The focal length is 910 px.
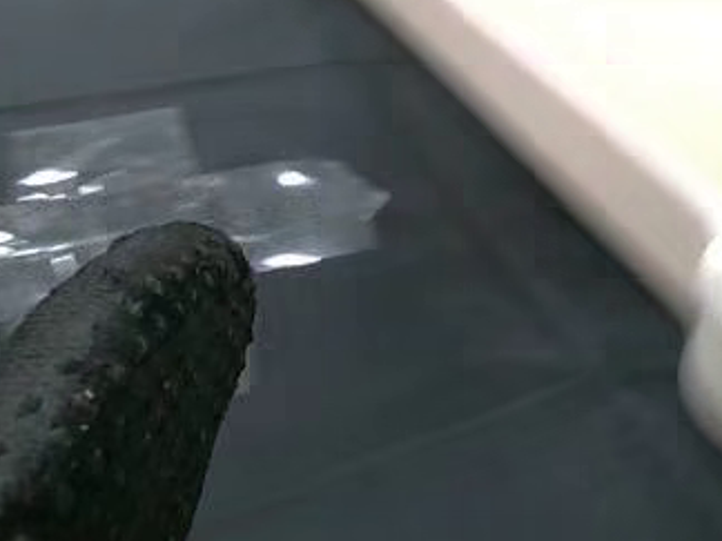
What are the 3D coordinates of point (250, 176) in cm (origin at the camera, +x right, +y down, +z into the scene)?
(-3.7, -3.2, 31.2)

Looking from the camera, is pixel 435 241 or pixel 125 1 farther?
pixel 125 1

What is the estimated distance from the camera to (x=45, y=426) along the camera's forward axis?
67 millimetres

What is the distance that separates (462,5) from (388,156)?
75 mm

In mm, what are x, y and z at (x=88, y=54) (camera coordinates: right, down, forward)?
(-114, -91, 388)

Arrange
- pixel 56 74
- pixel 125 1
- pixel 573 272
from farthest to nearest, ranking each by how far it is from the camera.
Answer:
pixel 125 1
pixel 56 74
pixel 573 272

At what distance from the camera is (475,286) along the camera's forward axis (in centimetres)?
26.6

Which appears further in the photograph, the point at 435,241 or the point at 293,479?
the point at 435,241

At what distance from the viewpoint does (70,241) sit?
0.287 m

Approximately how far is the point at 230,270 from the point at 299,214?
19.8 cm

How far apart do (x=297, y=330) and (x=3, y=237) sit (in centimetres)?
10.2

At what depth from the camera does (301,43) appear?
15.53 inches

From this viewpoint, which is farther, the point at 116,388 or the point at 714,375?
the point at 714,375

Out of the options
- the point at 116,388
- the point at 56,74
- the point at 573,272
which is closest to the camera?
the point at 116,388

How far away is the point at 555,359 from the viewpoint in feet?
0.789

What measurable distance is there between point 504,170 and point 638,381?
0.106m

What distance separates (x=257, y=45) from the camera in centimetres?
39.3

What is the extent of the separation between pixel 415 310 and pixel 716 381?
84 millimetres

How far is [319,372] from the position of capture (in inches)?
9.45

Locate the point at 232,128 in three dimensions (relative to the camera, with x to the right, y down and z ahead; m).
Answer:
(-0.046, -0.053, 0.338)

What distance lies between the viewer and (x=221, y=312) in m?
0.094

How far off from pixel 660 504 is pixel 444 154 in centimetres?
15.7

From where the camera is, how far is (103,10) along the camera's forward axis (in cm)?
42.3
